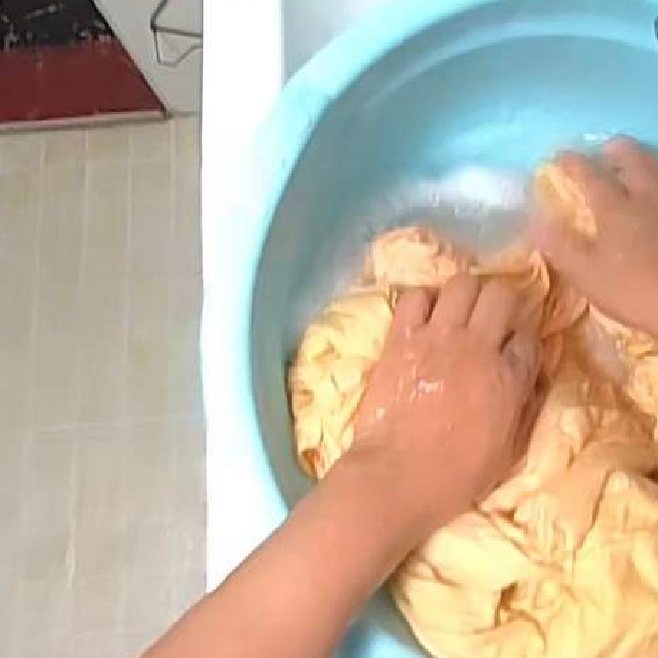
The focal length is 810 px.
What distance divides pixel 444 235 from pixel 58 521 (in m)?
1.008

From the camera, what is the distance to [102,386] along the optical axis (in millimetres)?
1343

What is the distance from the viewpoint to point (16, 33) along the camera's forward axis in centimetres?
142.6

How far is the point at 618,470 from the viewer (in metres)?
0.423

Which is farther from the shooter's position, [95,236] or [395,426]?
[95,236]

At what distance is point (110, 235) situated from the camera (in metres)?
1.374

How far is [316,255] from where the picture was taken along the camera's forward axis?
478 millimetres

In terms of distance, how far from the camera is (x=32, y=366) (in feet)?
4.410

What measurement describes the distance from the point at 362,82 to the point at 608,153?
20.0 centimetres

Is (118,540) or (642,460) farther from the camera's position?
(118,540)

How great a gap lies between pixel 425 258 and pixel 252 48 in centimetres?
20.8

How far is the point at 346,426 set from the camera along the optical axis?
0.426m

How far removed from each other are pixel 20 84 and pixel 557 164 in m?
1.138

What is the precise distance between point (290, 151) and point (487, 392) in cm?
15.2

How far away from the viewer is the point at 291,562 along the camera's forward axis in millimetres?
359

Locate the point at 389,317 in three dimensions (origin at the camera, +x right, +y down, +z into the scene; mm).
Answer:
(33, -6, 431)

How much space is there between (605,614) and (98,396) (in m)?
1.073

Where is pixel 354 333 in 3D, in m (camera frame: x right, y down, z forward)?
(0.015, 0.002, 0.433)

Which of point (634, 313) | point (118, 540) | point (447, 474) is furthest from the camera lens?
point (118, 540)

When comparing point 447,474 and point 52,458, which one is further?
point 52,458

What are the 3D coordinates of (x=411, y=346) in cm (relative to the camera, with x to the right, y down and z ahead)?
(4.3, 0.8, 41.7)

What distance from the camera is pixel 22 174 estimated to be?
4.635ft

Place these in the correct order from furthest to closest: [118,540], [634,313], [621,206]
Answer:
1. [118,540]
2. [621,206]
3. [634,313]
